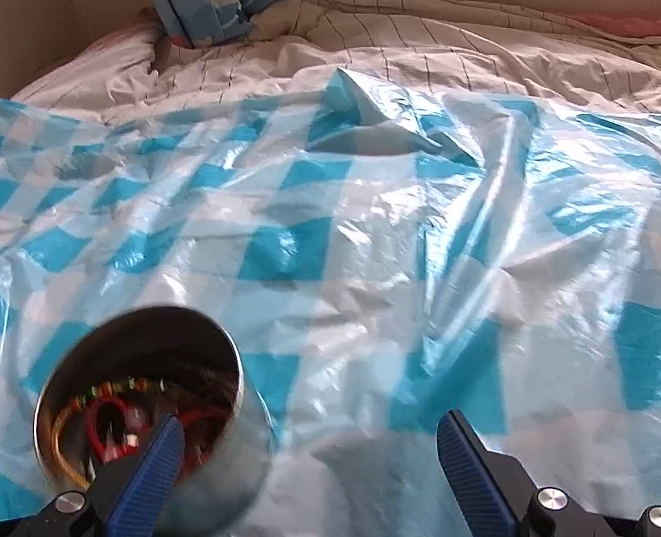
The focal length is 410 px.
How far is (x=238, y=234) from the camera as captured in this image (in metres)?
0.281

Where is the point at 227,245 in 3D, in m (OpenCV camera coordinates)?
(-0.069, -0.016, 0.272)

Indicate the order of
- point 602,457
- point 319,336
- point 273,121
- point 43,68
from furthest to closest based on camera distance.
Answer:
point 43,68 → point 273,121 → point 319,336 → point 602,457

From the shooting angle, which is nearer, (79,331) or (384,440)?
(384,440)

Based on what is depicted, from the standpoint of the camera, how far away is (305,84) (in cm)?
50.0

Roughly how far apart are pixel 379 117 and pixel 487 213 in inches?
7.76

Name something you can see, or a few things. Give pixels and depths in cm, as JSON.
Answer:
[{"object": "tin", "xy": [236, 475], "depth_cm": 13.0}]

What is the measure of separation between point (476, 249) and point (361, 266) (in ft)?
0.224

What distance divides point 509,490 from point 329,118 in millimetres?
414

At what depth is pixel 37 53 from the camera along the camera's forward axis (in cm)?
77.5

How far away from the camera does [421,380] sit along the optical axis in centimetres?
16.0

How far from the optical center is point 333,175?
13.18 inches

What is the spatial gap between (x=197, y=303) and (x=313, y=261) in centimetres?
7.5

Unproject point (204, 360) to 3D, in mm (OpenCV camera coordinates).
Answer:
(-55, 40, 169)

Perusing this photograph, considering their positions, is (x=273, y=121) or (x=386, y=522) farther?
(x=273, y=121)

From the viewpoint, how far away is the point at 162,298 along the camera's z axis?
9.24 inches

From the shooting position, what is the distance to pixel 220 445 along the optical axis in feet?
0.392

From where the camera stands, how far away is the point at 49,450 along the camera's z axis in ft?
0.406
